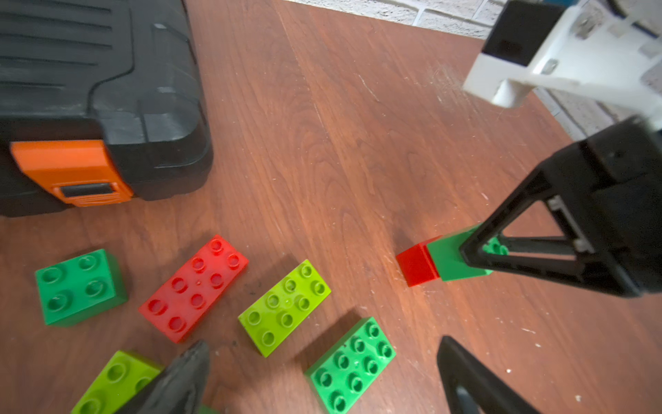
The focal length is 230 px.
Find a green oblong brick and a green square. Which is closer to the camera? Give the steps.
Green oblong brick: at (353, 366), depth ≈ 17.0 cm
Green square: at (80, 286), depth ≈ 14.0 cm
Compare the depths: 14.0 < 17.0
Closer to the camera: green square
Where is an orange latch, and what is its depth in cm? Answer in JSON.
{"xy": [68, 173], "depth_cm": 13.0}
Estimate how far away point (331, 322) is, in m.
0.194
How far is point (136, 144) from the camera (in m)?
0.133
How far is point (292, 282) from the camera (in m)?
0.177
